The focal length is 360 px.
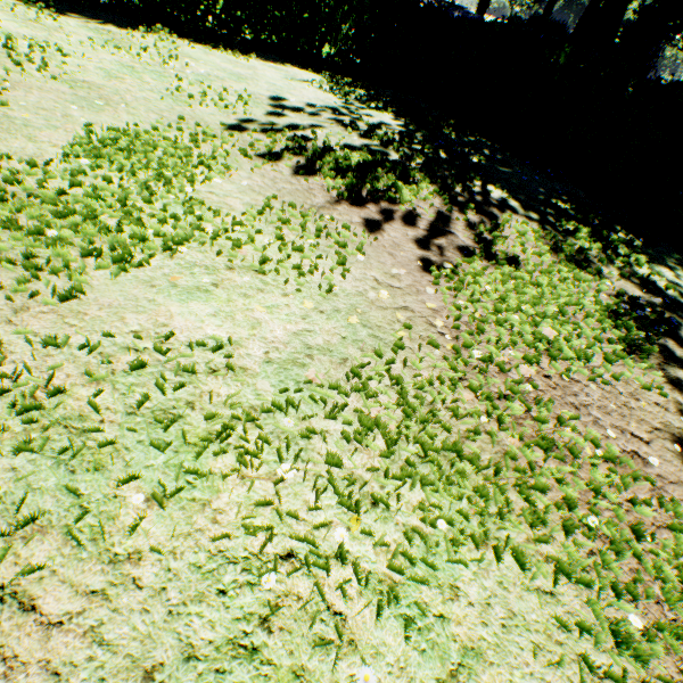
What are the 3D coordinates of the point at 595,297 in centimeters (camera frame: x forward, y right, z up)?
(439, 310, 53)

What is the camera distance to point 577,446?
2731mm

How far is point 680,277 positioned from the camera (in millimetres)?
5864

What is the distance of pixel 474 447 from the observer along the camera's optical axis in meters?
2.45

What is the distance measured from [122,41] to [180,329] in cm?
946

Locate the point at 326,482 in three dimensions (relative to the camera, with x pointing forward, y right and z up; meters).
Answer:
(2.11, -0.09, -0.82)

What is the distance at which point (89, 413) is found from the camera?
6.64 ft

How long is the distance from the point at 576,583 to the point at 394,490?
1124mm

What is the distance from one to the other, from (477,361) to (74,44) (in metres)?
9.94

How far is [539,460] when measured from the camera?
2.55m

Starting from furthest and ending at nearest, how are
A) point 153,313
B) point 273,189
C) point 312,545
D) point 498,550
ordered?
1. point 273,189
2. point 153,313
3. point 498,550
4. point 312,545

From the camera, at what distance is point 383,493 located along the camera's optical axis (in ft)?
6.82

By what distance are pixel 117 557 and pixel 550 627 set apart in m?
2.13

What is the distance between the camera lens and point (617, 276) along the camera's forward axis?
5.23 meters

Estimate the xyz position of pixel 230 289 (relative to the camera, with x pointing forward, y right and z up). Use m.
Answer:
(3.11, -0.94, 0.44)

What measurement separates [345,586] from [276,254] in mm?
2890

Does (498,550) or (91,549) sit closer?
(91,549)

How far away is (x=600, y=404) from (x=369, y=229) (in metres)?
3.13

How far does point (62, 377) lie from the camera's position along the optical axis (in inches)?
83.7

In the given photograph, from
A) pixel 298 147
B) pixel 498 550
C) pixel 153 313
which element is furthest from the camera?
pixel 298 147

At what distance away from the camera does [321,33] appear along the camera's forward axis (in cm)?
1176

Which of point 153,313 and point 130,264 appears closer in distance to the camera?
point 153,313

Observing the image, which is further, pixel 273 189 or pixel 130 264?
pixel 273 189
